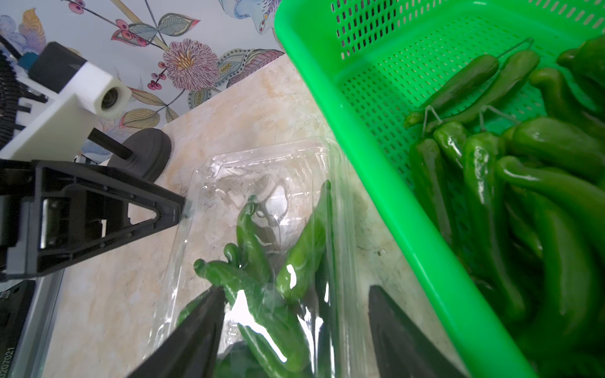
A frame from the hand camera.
Give me the position of the curved pepper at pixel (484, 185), taking the gripper's closed fingertip point as the reference, in mm along the camera axes (x forward, y right, z down).
Answer:
(41, 121, -48)
